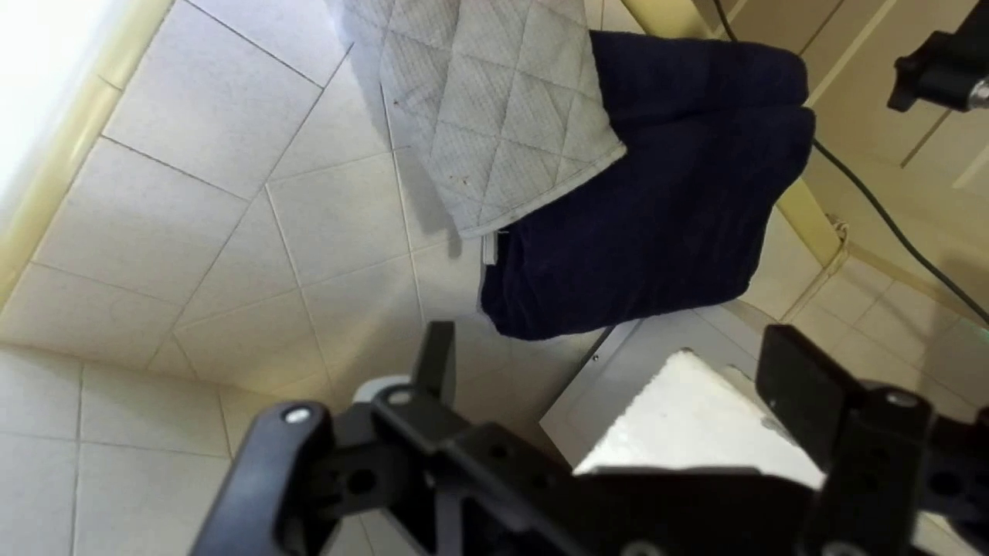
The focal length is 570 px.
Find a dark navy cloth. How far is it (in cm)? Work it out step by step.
Pixel: (640, 249)
Opposite edges: (593, 329), (724, 42)
Apparent size = √((724 − 593)² + (329 − 42)²) = 315 px
Physical size ≈ 30.3 cm
Distance = focal length × physical size / apparent size = 570 × 30.3 / 315 = 54.8 cm
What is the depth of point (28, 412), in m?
0.39
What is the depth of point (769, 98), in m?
0.53
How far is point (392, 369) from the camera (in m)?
0.63
